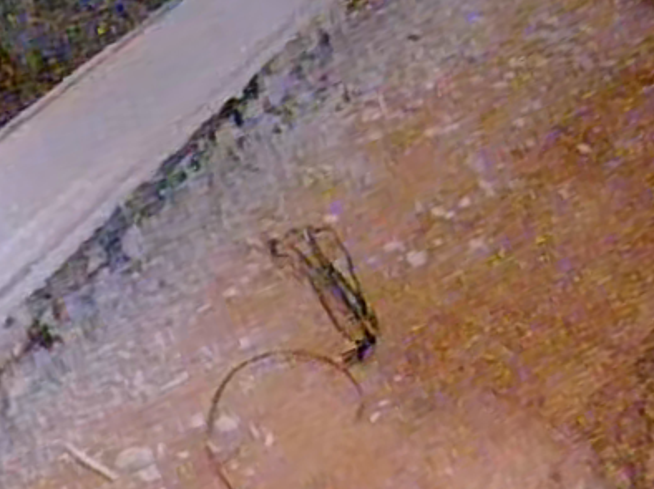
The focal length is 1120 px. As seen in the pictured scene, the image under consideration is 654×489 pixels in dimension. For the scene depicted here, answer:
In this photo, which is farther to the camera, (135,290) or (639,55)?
(639,55)

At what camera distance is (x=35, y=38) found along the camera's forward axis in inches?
79.08

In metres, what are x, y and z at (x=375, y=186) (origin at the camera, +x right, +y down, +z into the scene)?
(0.042, -0.049, 0.957)

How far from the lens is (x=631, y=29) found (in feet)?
3.747

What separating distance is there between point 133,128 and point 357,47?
0.264 meters

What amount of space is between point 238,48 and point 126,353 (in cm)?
35.6

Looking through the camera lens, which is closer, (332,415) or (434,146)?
(332,415)

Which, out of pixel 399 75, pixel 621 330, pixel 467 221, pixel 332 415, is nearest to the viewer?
pixel 332 415

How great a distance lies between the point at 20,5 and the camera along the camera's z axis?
78.62 inches

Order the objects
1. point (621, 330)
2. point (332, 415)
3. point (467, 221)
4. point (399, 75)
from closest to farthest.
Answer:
point (332, 415) < point (621, 330) < point (467, 221) < point (399, 75)

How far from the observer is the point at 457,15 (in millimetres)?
1166

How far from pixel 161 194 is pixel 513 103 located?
13.94 inches

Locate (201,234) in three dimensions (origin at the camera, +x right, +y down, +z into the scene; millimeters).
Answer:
(-99, -8, 887)

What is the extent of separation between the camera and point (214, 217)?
35.57 inches

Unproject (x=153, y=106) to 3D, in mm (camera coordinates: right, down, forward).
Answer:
(-149, -118, 963)

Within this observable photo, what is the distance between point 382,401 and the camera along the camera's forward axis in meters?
0.773

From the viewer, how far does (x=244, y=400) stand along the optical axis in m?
0.761

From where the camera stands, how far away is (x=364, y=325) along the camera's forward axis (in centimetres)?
83.2

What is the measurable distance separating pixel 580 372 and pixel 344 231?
222mm

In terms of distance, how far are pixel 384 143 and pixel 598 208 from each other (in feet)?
0.671

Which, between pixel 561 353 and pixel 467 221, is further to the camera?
pixel 467 221

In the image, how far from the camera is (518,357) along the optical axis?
2.670 ft

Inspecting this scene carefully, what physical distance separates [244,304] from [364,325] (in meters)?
0.091
